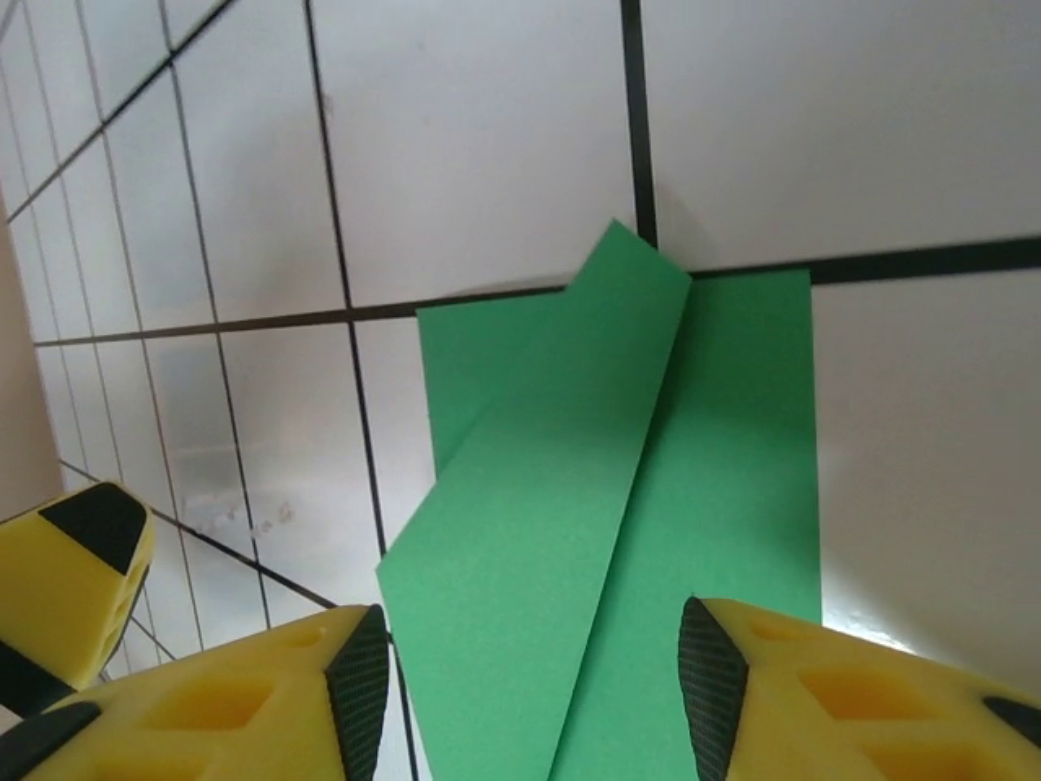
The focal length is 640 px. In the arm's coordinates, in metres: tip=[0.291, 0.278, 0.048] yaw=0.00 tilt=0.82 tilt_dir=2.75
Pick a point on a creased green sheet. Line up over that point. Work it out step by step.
Creased green sheet: at (721, 516)
Going straight down, the gripper lands at: (674, 554)
Offset right in the picture ≈ 0.009 m
Offset up in the picture ≈ 0.010 m
Picture right, in the arm's axes = (cos(yaw), sin(yaw)) = (cos(0.00), sin(0.00)) = (1.000, 0.000)
Picture up, in the arm's axes = (-sin(yaw), cos(yaw)) = (0.000, 1.000)
Move = offset right × picture right + offset up × picture up = 0.009 × (1.000, 0.000) + 0.010 × (0.000, 1.000) = (0.009, 0.010) m
New position = tip + move = (0.291, 0.278) + (0.009, 0.010) = (0.300, 0.288) m
Length of the move = √(0.009² + 0.010²) = 0.013 m
Lined up before the move (within 0.02 m)? 0.013 < 0.02, so yes
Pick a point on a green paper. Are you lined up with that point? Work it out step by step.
Green paper: at (493, 573)
Going straight down, the gripper lands at: (674, 554)
Offset right in the picture ≈ -0.039 m
Offset up in the picture ≈ -0.012 m
Picture right, in the arm's axes = (cos(yaw), sin(yaw)) = (cos(0.00), sin(0.00)) = (1.000, 0.000)
Picture up, in the arm's axes = (-sin(yaw), cos(yaw)) = (0.000, 1.000)
Move = offset right × picture right + offset up × picture up = -0.039 × (1.000, 0.000) + (-0.012) × (0.000, 1.000) = (-0.039, -0.012) m
New position = tip + move = (0.291, 0.278) + (-0.039, -0.012) = (0.252, 0.266) m
Length of the move = √((-0.039)² + (-0.012)²) = 0.041 m
Lined up (within 0.02 m)? 0.041 ≥ 0.02, so no
